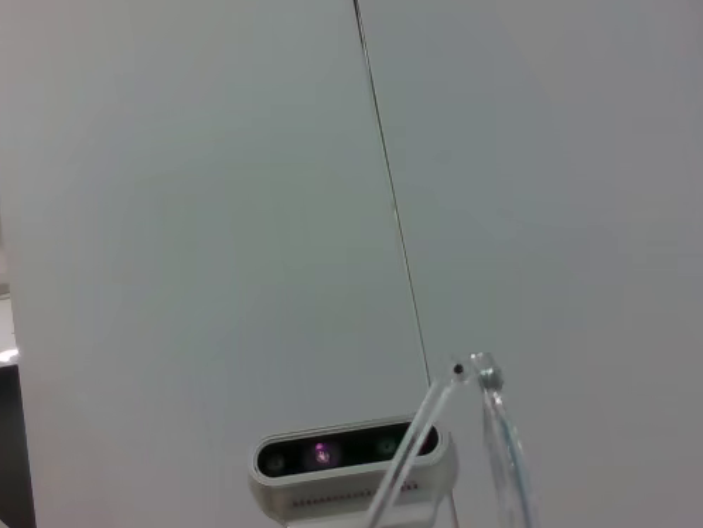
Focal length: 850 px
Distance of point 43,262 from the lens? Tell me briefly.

0.835 meters from the camera.

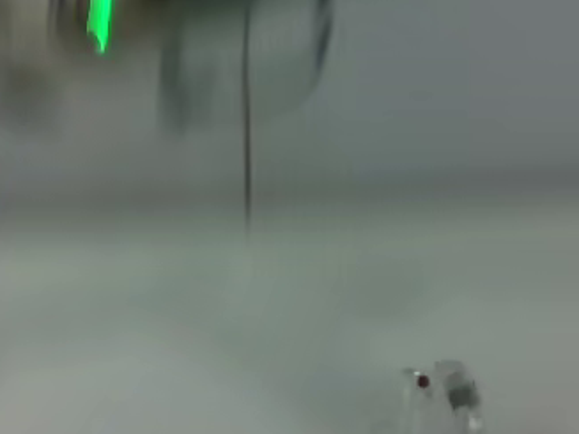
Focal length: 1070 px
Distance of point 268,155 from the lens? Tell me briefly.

0.844 meters from the camera.

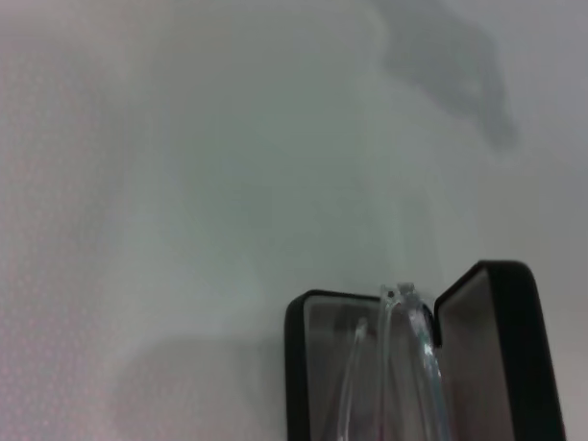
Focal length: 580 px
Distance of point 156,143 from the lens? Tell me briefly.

0.236 meters from the camera.

